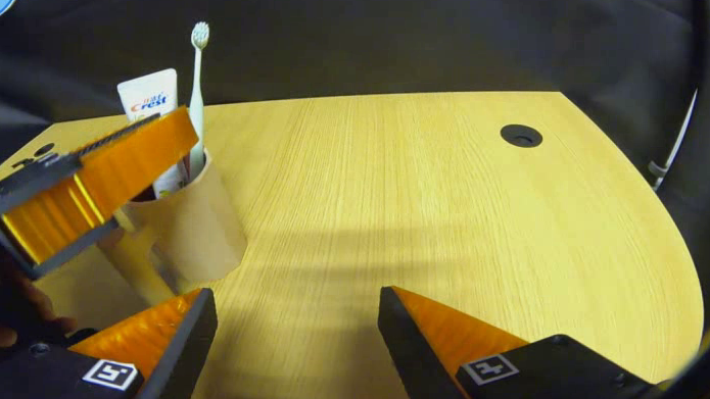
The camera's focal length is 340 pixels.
The cup near (196, 227) or the wooden desktop near (454, 211), farther from camera? -> the wooden desktop
Pixel (126, 272) or pixel (542, 189), farther from camera? -> pixel (542, 189)
Pixel (320, 259) or pixel (143, 2), farther from camera? -> pixel (143, 2)
Pixel (11, 114) or pixel (288, 254), farther from camera? -> pixel (11, 114)
Estimate depth: pixel (109, 64). -> 16.0 inches
Distance from the wooden desktop near (454, 211) to pixel (320, 259)? -> 4.7 inches
How distant is the cup near (196, 227) from pixel (542, 189)? -> 11.6 inches
